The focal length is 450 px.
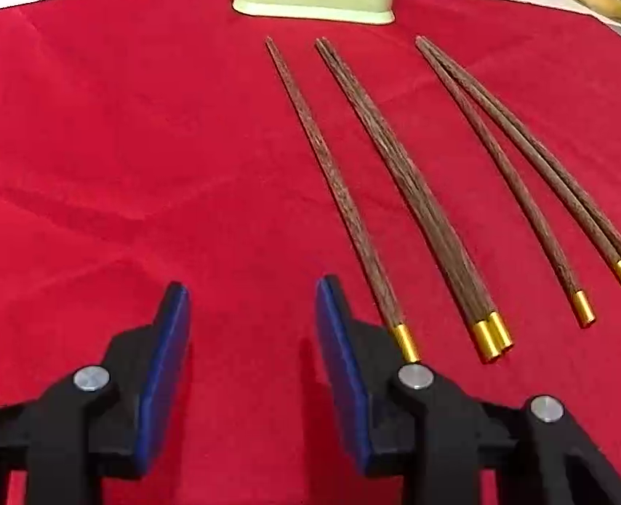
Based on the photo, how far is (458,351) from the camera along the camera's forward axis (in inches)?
6.32

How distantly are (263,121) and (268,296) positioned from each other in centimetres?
11.1

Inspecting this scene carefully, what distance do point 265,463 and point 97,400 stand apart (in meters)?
0.08

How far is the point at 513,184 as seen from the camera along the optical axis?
0.22 meters

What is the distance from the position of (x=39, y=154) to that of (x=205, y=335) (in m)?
0.14

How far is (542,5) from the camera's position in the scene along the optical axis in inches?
18.31

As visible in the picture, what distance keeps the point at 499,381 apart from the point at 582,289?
0.233 feet

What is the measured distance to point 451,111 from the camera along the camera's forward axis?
264 mm

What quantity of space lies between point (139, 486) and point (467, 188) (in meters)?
0.20

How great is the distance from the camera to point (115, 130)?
21.8 centimetres

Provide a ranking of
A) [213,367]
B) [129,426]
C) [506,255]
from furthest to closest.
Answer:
[506,255] > [213,367] > [129,426]

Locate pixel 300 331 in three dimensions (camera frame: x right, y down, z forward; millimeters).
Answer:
(-3, 28, 160)

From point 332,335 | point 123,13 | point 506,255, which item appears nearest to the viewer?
point 332,335

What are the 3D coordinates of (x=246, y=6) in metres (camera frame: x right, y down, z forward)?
(-0.050, -0.203, 0.330)

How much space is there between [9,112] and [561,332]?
1.041 feet

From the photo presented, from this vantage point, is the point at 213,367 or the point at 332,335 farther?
the point at 213,367

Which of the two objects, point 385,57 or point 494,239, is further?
point 385,57

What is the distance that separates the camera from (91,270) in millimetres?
162

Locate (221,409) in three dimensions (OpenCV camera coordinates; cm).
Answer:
(-2.7, 5.1, 13.8)

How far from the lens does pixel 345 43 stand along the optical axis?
1.013 feet

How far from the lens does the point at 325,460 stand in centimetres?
13.1

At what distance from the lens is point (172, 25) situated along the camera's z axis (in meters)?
0.30

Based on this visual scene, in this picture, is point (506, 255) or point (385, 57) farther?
point (385, 57)
